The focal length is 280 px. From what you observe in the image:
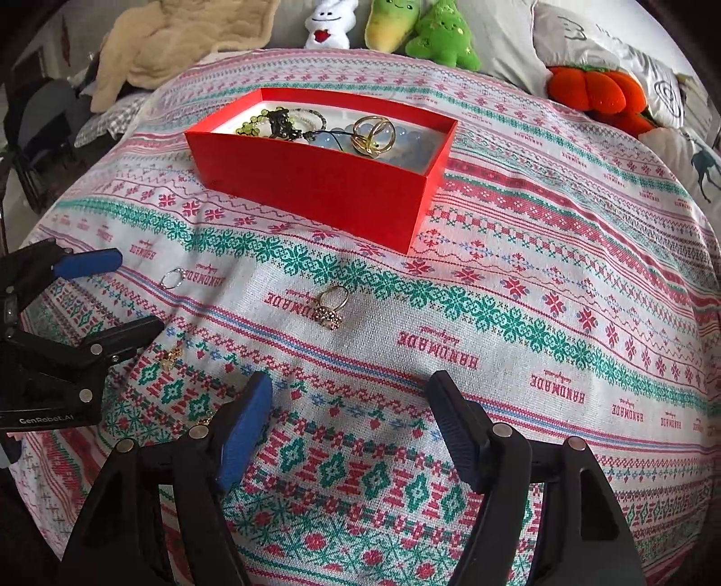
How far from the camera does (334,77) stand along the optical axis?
307 millimetres

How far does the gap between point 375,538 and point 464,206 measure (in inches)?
8.15

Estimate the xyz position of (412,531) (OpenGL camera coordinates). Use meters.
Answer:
(0.022, -0.085, -0.076)

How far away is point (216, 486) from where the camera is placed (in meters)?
0.06

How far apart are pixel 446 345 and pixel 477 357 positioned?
0.02 m

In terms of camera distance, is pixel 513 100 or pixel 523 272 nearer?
pixel 523 272

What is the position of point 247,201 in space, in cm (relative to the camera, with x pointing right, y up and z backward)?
(-7.9, 7.7, -18.7)

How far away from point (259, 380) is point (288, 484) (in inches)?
1.72

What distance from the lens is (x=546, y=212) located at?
7.09 inches

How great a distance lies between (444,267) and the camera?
151 millimetres

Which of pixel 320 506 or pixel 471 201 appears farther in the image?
pixel 471 201

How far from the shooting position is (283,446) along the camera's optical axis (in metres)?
0.10

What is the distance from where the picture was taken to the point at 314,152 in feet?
0.42

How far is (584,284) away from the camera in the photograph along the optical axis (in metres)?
0.14

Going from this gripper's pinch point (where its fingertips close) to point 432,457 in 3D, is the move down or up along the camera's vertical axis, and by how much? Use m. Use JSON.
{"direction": "down", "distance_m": 0.027}

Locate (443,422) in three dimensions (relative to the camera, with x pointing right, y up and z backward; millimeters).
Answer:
(34, -44, -93)

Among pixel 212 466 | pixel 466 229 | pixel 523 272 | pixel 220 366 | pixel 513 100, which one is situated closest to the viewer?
pixel 212 466

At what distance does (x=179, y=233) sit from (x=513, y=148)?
1.119 feet

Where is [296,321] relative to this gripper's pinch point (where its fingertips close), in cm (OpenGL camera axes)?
(-2.9, 2.8, -0.7)

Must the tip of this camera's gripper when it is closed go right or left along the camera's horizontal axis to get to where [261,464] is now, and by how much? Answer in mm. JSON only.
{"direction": "left", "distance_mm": 38}

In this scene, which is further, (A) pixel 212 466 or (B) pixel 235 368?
(B) pixel 235 368

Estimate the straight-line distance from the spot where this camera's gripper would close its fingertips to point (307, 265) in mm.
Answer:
67

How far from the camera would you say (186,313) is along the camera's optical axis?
0.453 ft

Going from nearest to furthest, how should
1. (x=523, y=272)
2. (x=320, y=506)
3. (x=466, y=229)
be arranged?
(x=320, y=506) → (x=523, y=272) → (x=466, y=229)

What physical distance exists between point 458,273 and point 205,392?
0.480 ft

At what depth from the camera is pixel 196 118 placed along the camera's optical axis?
0.27m

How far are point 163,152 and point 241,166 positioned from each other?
0.17 metres
